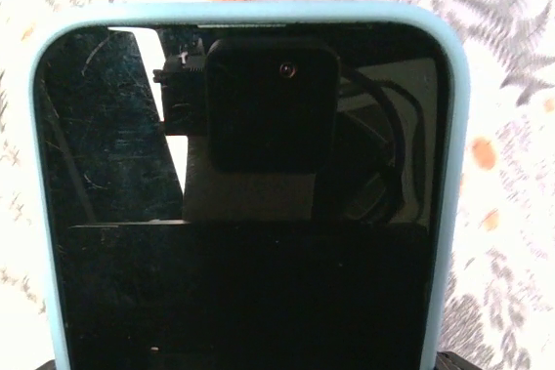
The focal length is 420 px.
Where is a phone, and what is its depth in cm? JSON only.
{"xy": [248, 125], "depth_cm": 6.9}
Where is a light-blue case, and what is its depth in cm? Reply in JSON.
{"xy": [136, 15], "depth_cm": 6.5}
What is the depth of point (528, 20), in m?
0.301
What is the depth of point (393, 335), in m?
0.078
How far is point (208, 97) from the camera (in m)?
0.068
